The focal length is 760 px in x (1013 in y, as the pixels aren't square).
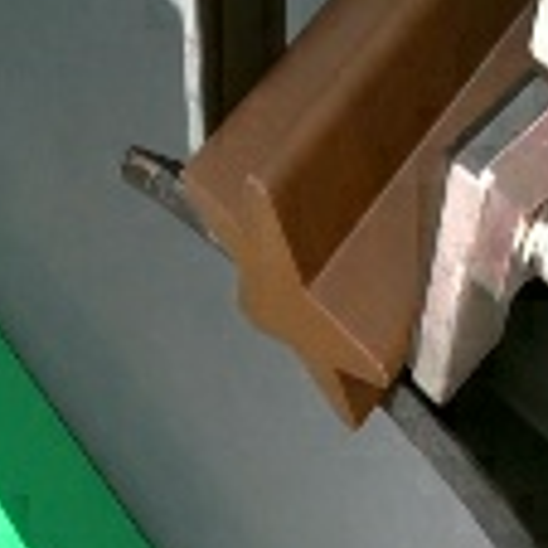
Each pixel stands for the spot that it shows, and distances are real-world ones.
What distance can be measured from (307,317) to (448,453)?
3.7 centimetres

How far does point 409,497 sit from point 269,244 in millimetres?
105

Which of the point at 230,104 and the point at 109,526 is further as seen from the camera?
the point at 109,526

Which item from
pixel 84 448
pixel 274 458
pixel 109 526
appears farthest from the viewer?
pixel 84 448

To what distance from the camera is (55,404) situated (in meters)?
0.309

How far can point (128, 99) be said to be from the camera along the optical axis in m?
0.295

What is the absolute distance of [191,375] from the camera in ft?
0.889

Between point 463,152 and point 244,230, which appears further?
point 244,230

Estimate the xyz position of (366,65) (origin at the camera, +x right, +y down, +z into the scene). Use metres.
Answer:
(0.017, -0.028, 0.143)

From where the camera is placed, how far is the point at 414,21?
0.488 ft

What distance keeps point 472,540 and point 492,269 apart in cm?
11.8

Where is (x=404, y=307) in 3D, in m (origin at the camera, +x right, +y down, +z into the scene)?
(0.024, 0.005, 0.138)

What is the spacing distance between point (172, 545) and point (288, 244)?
160 millimetres

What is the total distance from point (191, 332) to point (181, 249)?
23 millimetres

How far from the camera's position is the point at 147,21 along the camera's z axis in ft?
0.957

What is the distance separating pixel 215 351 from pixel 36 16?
5.57 inches

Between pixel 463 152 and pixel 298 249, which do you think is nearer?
pixel 463 152

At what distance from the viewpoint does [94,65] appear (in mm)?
306

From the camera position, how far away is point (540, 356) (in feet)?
0.645

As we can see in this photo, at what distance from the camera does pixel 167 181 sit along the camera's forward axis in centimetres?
19.0

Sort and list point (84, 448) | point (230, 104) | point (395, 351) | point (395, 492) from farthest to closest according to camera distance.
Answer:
point (84, 448) > point (395, 492) > point (230, 104) > point (395, 351)

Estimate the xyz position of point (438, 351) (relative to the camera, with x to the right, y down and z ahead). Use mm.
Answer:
(27, 10, 124)

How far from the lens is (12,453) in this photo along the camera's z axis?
0.272 meters
